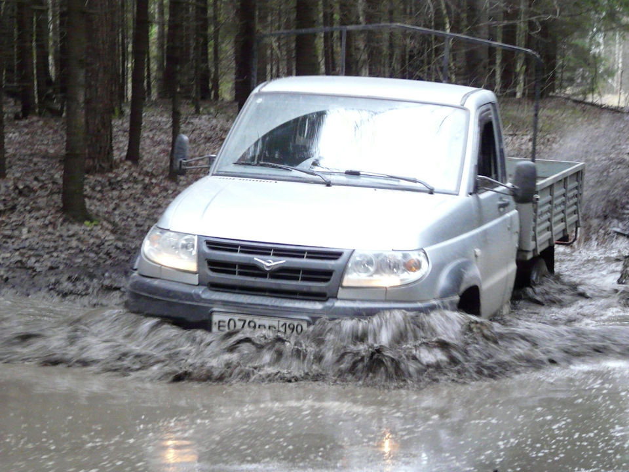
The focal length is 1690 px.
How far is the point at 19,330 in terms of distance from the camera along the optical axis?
11.3m

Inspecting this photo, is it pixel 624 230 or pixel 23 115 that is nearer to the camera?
pixel 624 230

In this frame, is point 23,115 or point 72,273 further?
point 23,115

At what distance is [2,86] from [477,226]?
1951 cm

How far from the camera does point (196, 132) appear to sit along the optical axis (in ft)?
159

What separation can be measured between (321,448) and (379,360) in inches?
83.9

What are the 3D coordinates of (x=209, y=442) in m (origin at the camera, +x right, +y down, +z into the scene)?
(-0.48, 0.95, 7.74)

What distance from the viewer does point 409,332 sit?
9933 millimetres

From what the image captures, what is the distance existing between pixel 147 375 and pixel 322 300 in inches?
44.8

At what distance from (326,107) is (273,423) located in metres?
5.09

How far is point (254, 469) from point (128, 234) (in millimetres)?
15327

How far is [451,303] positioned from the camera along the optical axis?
34.5ft

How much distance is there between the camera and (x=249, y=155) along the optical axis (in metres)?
12.9

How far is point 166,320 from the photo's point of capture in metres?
10.5

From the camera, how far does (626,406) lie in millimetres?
9393

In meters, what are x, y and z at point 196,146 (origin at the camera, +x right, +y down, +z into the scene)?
(-3.05, -2.32, 43.75)

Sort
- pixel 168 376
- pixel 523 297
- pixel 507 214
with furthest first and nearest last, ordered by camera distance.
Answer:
pixel 523 297, pixel 507 214, pixel 168 376

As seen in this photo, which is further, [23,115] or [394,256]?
[23,115]

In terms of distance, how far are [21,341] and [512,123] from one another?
36146 millimetres

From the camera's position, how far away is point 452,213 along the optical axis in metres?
11.2

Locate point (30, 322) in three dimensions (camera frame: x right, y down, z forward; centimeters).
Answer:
(-204, 62, 1214)

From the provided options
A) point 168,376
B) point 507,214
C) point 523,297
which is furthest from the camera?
point 523,297

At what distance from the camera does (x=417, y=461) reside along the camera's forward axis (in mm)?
7463
